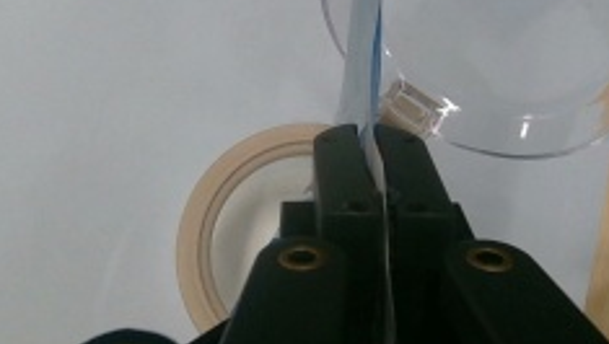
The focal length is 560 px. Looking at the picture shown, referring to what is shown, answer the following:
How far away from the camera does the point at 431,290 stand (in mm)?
84

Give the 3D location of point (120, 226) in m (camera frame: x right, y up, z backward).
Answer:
(-0.081, -0.024, -0.252)

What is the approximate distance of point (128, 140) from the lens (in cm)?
26.1

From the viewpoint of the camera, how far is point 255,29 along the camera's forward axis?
282 mm

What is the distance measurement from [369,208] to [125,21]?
0.22 m

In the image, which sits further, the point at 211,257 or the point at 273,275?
the point at 211,257

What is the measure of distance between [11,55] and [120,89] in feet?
0.17

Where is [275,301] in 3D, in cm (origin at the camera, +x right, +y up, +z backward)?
(-0.4, -1.6, -7.0)

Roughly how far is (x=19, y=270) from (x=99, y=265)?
0.03 m

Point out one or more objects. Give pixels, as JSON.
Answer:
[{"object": "clear round plastic container", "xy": [514, 19]}]

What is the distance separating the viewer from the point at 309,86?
0.914ft

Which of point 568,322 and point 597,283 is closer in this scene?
point 568,322

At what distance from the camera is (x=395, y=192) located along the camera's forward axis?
9.5 cm

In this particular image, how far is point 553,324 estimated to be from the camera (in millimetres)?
63

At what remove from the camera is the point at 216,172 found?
168 millimetres

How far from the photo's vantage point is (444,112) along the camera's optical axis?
0.16 meters

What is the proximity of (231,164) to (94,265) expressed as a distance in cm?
11.3

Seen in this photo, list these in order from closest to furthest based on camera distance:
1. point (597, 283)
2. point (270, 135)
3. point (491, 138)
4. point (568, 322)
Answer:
point (568, 322) < point (491, 138) < point (270, 135) < point (597, 283)
